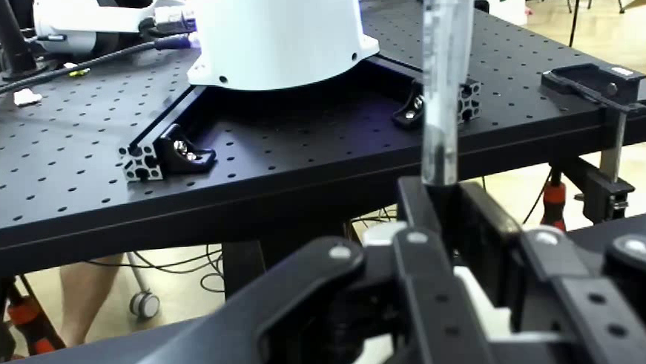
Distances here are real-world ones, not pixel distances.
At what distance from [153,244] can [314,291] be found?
32.7 centimetres

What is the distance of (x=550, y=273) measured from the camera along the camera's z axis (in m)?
0.11

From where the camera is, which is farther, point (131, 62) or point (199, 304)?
point (199, 304)

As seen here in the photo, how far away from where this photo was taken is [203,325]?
10.0cm

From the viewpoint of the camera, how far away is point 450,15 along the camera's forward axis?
152mm

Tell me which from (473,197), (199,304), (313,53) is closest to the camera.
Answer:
(473,197)

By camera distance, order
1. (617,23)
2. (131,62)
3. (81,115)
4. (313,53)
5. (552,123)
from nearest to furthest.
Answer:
(552,123) → (313,53) → (81,115) → (131,62) → (617,23)

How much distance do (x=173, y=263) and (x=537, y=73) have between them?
4.817 feet

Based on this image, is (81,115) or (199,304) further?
(199,304)

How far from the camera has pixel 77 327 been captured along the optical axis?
4.075 feet

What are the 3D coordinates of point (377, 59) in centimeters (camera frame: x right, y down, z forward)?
(5.2, -11.8, 51.6)

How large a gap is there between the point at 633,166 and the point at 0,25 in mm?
1900

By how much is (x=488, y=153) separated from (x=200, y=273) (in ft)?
4.66

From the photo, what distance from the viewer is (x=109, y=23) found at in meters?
0.73

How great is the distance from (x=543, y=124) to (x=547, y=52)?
180mm

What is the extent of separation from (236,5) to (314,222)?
19.2 cm

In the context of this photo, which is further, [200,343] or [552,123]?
[552,123]

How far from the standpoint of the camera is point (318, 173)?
407 mm

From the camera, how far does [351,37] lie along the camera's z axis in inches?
19.55

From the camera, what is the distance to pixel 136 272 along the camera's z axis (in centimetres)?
166.9

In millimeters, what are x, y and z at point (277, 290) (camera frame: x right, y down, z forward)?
(-9, 21, 109)

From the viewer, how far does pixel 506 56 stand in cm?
56.6

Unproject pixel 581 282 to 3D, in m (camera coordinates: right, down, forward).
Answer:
(0.049, 0.019, 0.103)
